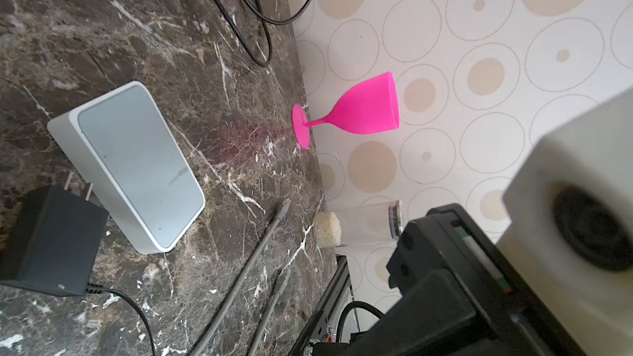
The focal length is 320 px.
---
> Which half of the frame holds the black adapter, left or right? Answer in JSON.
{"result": "left"}
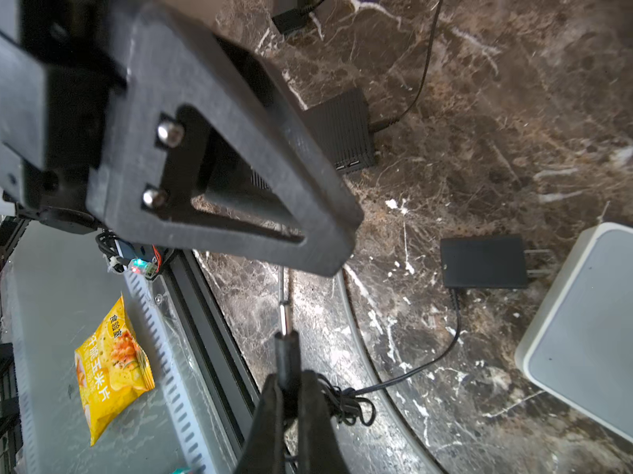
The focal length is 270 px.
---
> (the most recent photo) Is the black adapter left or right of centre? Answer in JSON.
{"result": "right"}
